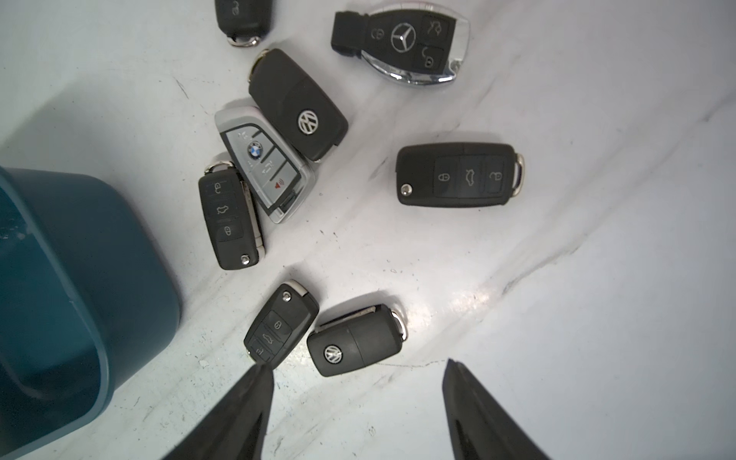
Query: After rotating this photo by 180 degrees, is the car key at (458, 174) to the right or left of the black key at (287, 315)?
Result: left
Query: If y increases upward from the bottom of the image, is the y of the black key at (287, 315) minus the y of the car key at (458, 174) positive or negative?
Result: negative
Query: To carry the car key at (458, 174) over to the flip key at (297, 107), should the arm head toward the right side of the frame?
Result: no
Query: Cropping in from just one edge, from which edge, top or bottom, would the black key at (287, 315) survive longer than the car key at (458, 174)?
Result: top
